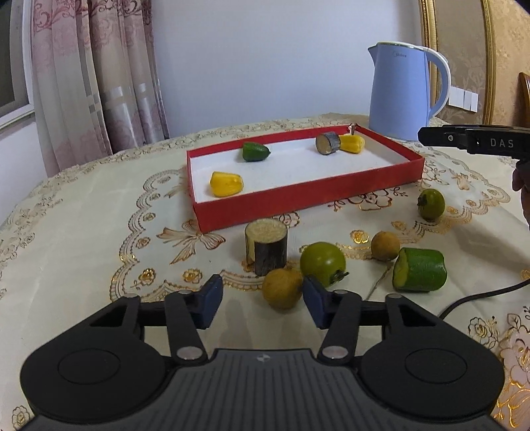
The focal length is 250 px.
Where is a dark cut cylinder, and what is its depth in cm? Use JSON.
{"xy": [265, 235], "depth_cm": 19.2}
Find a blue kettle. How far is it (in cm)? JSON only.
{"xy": [400, 103], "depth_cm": 45.0}
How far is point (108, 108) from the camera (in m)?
0.705
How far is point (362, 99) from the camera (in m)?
1.028
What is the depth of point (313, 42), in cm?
89.8
